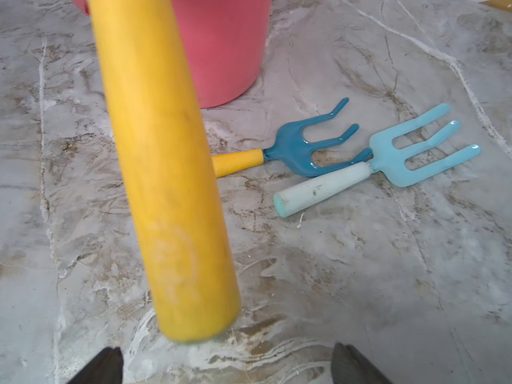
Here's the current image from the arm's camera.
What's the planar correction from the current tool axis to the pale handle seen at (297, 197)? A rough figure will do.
Right 7 cm, then down 2 cm.
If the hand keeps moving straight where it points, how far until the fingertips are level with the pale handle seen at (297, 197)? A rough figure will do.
Around 18 cm.
